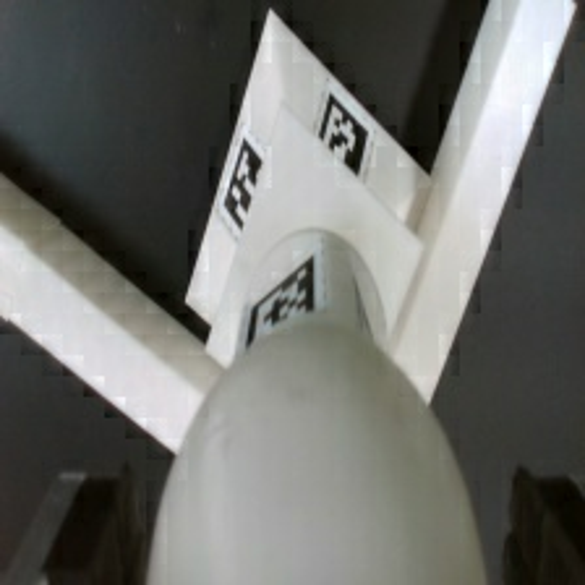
> Estimate the distance that separates the surface at column 186, row 35 and the surface at column 103, row 137. Use centimetres.
4.8 cm
> Estimate the distance that separates the surface at column 429, row 116 and the surface at column 429, row 27. Use centimetres.
2.2 cm
> Estimate the distance that separates the surface at column 82, row 453 and the surface at column 481, row 463. Use centimetres.
21.2 cm
> distance from camera to the surface at column 186, row 35 (centimetres)?
18.6 cm
> How far is the surface at column 429, row 116 from me, looking through this camera (centimetres)?
19.4 cm
> Give me the depth of the surface at column 481, row 463. Use centimetres.
22.2 cm
